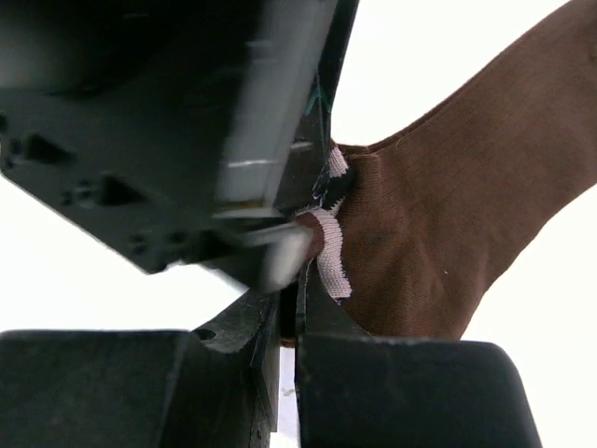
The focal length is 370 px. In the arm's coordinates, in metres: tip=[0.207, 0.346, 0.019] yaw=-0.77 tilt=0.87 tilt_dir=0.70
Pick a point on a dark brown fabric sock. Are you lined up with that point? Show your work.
Dark brown fabric sock: at (451, 196)
Where the gripper would land, going straight down: (291, 264)
Error right in the picture ≈ 0.074 m
Error up in the picture ≈ 0.030 m
Picture right, in the arm's axes = (cos(yaw), sin(yaw)) = (cos(-0.77), sin(-0.77)) = (0.718, -0.696)
Picture up, in the arm's axes = (-sin(yaw), cos(yaw)) = (0.696, 0.718)
Move = error right × picture right + error up × picture up = 0.074 × (0.718, -0.696) + 0.030 × (0.696, 0.718) = (0.074, -0.030) m
Target = tip + move = (0.207, 0.346) + (0.074, -0.030) = (0.281, 0.316) m
Length of the move = √(0.074² + (-0.030)²) = 0.080 m
Lined up (within 0.02 m)? 0.080 ≥ 0.02, so no
